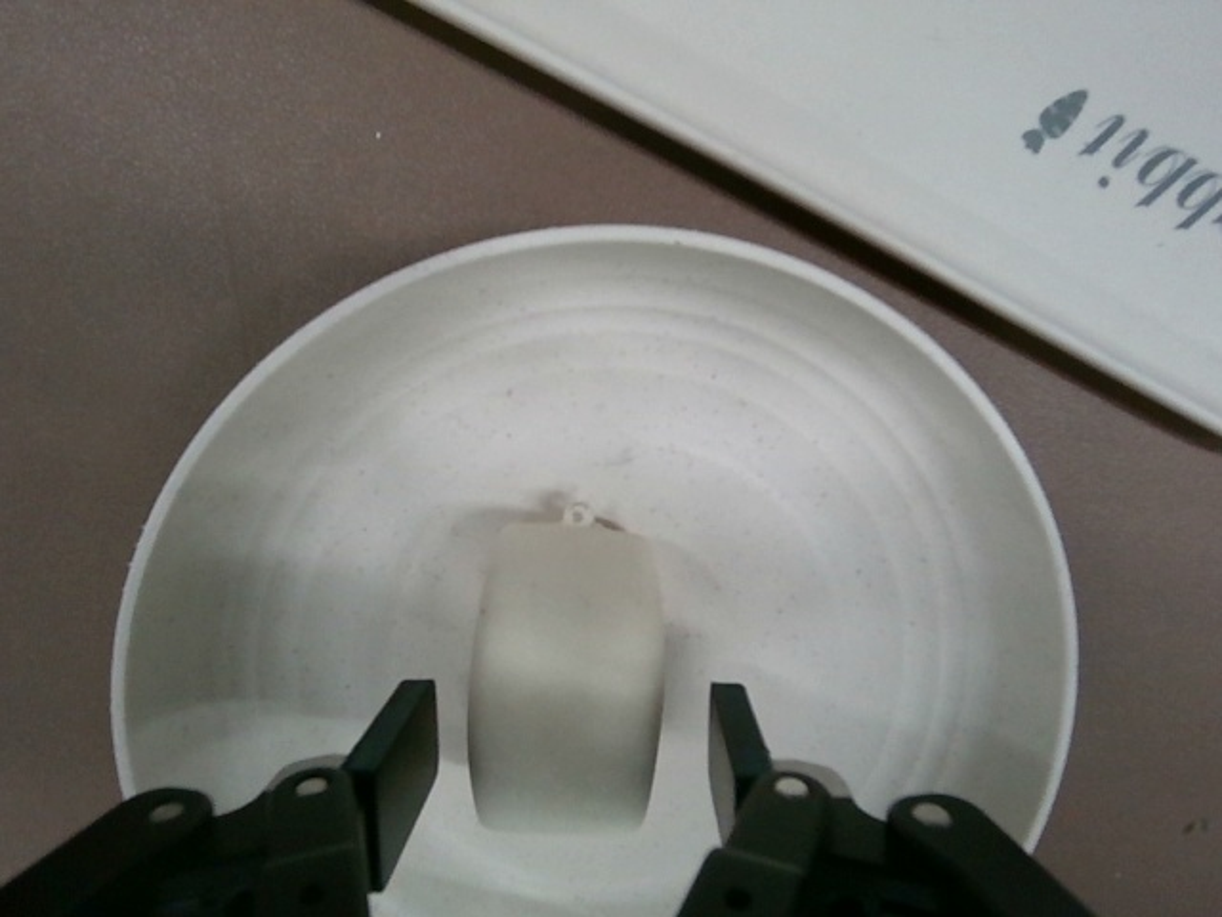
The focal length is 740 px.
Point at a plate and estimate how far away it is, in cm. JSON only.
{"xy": [842, 514], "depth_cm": 16.7}
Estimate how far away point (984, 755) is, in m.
0.174
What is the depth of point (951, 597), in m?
0.169
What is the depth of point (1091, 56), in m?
0.159
